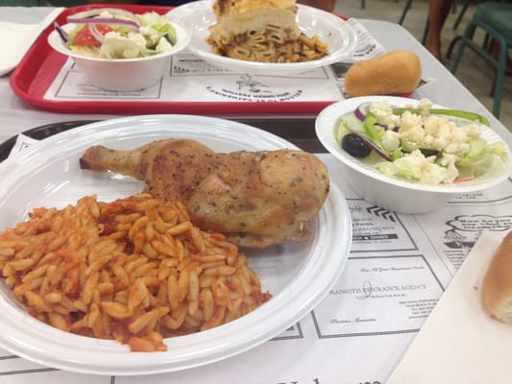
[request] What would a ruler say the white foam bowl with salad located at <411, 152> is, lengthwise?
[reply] 162 millimetres
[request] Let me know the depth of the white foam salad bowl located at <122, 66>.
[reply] 609 millimetres
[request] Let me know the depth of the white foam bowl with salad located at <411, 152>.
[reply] 521 millimetres
